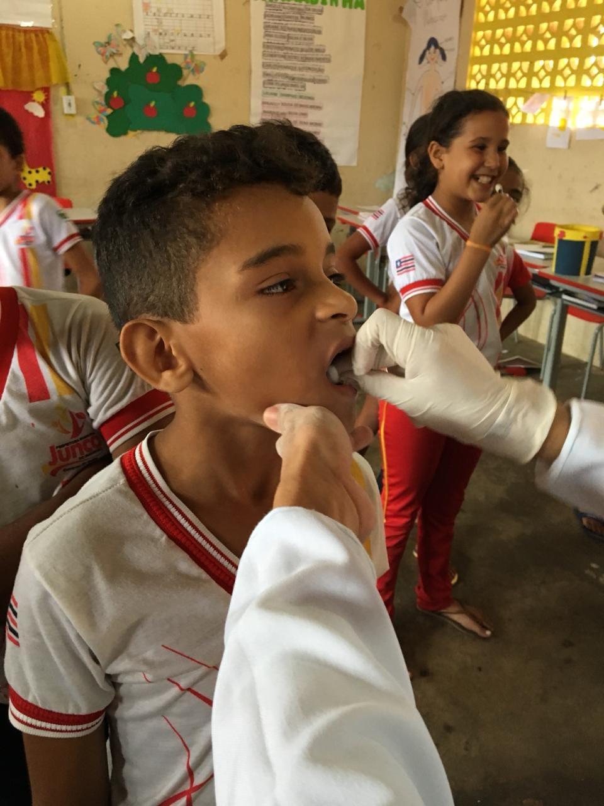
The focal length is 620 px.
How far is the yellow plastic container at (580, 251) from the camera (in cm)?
275.8
